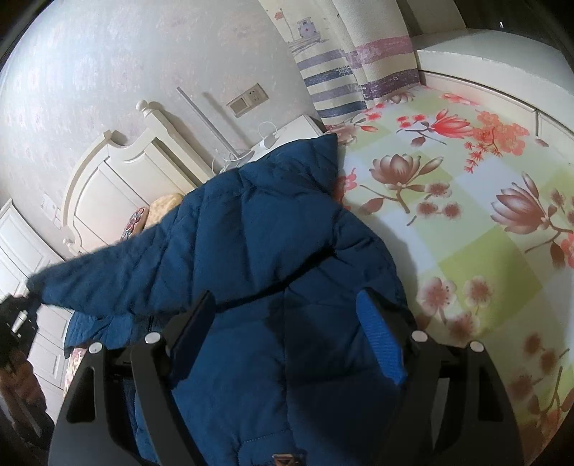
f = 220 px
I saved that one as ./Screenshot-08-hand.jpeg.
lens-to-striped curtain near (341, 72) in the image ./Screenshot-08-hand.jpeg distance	52 cm
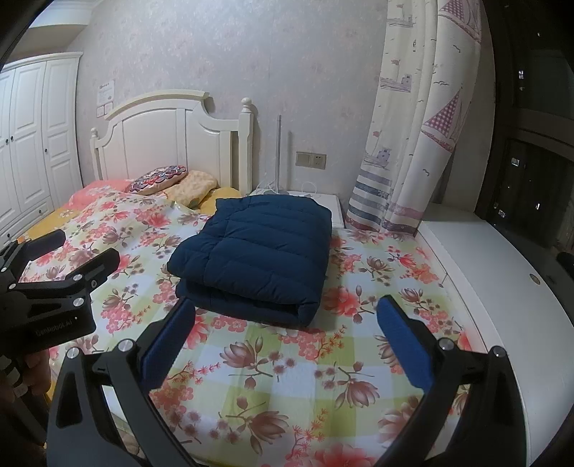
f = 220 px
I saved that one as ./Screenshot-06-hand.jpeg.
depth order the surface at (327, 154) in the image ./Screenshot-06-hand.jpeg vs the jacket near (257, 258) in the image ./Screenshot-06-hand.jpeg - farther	the surface at (327, 154) in the image ./Screenshot-06-hand.jpeg
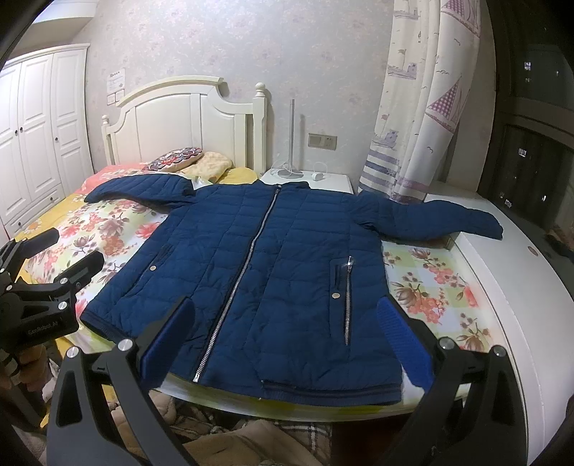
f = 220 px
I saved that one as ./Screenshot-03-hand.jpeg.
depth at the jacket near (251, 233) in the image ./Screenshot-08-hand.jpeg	17 cm
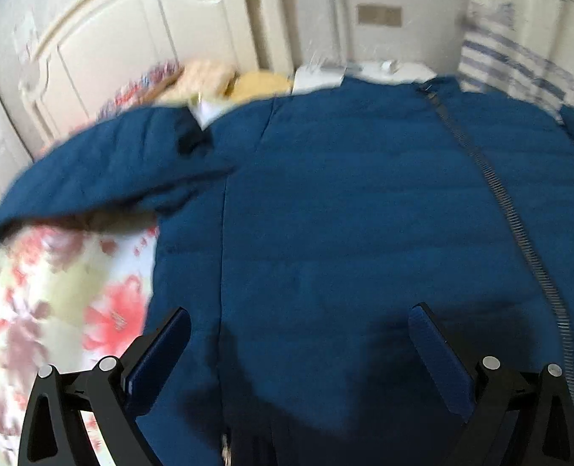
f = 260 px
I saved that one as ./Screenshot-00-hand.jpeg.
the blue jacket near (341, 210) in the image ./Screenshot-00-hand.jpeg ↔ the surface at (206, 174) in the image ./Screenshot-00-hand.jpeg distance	11 cm
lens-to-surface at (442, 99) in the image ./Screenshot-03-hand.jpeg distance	44 cm
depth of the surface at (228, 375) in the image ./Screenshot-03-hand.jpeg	22 cm
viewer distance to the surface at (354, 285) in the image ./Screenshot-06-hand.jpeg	46 cm
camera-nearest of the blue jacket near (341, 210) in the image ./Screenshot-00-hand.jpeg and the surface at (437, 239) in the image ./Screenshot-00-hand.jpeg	the surface at (437, 239) in the image ./Screenshot-00-hand.jpeg
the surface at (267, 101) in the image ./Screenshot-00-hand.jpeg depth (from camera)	28 cm
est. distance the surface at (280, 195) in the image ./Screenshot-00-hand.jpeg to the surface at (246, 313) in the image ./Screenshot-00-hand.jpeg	9 cm
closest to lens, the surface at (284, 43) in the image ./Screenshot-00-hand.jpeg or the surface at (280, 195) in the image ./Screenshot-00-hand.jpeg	the surface at (280, 195) in the image ./Screenshot-00-hand.jpeg
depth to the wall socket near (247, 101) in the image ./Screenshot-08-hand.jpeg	87 cm
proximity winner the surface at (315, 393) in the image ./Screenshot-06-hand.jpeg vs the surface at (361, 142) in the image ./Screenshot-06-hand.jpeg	the surface at (315, 393) in the image ./Screenshot-06-hand.jpeg
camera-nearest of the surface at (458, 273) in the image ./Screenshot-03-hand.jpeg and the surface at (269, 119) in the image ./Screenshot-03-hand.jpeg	the surface at (458, 273) in the image ./Screenshot-03-hand.jpeg
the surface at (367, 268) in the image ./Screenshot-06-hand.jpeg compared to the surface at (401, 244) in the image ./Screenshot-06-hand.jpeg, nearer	the surface at (367, 268) in the image ./Screenshot-06-hand.jpeg
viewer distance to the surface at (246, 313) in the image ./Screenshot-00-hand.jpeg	14 cm
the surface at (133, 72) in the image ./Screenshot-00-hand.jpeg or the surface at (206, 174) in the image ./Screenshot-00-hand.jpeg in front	the surface at (206, 174) in the image ./Screenshot-00-hand.jpeg
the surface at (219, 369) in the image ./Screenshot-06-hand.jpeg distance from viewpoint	28 cm
